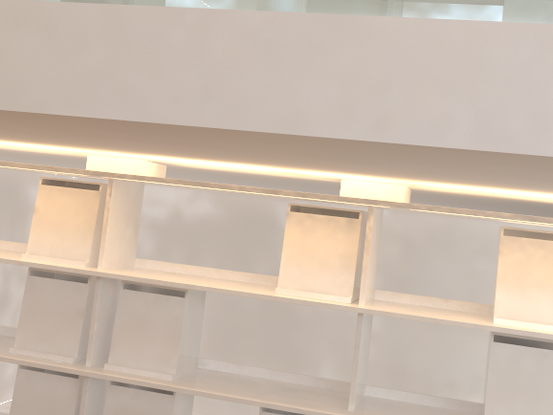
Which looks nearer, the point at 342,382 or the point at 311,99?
the point at 311,99

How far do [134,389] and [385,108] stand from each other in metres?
1.78

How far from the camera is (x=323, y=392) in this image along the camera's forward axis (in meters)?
2.95

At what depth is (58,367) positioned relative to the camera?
2838 millimetres

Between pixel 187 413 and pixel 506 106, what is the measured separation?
6.45 feet

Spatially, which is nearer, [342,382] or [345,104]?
[345,104]

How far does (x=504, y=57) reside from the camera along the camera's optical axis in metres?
1.43

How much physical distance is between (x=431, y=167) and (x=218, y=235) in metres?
5.25

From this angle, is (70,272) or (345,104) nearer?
(345,104)

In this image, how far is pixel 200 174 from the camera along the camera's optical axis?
376 centimetres

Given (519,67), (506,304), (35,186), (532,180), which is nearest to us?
(519,67)

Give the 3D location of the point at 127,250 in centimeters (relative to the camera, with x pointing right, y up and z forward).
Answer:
(-55, -16, 310)

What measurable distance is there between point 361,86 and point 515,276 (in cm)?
137

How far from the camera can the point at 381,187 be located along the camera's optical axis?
272cm

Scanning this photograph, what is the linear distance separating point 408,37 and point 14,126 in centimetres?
106

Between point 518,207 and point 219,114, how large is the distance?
7.39ft

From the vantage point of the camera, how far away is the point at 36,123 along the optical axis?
6.21 ft

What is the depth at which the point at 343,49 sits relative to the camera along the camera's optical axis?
1494mm

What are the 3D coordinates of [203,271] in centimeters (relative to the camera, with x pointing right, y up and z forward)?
(-27, -23, 313)

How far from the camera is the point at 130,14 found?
1.59 meters

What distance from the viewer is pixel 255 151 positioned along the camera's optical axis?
2.01 metres

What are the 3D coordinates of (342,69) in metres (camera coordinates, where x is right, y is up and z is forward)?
(0.12, 0.24, 1.49)

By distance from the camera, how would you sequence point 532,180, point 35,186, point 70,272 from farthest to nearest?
1. point 35,186
2. point 70,272
3. point 532,180
